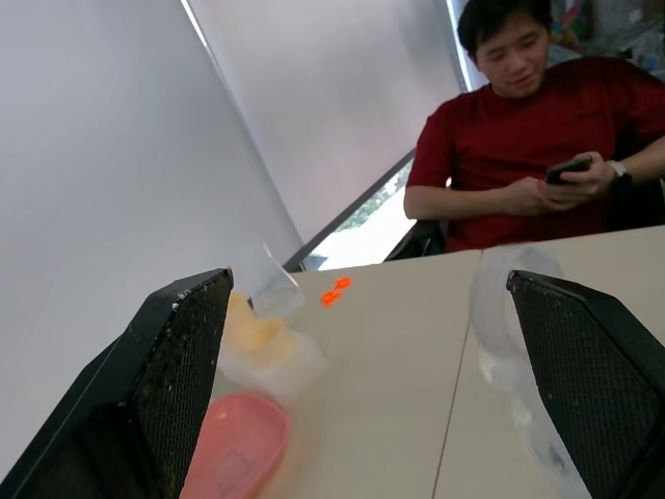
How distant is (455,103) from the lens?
102.0 centimetres

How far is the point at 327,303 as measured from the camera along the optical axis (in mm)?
635

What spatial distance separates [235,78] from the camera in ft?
3.03

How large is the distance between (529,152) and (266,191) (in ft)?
2.00

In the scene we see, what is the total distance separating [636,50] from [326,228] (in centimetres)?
110.0

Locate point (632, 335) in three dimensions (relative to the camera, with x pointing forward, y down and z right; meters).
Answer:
(0.067, 0.014, 0.050)

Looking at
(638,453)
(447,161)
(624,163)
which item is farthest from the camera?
(447,161)

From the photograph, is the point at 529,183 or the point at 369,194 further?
the point at 369,194

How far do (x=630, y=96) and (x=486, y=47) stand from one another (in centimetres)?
32.2

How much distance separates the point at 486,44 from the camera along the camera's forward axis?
2.848 ft

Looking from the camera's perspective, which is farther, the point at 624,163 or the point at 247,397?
the point at 624,163

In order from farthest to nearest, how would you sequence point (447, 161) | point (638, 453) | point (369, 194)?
point (369, 194) > point (447, 161) > point (638, 453)

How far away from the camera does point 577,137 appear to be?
88.3cm

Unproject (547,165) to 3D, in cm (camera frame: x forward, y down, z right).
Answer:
(89.9, -19.3, 47.5)

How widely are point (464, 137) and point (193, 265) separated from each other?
69.3cm

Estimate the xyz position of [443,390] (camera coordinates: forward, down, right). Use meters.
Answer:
(0.402, 0.136, 0.109)

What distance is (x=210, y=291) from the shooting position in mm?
88

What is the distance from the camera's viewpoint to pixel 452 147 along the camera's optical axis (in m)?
1.01

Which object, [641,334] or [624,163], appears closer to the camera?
[641,334]

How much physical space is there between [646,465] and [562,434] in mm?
19

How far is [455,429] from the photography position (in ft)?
1.18

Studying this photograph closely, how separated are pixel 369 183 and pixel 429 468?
1.05 metres

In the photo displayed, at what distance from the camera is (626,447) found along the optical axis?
0.06 metres
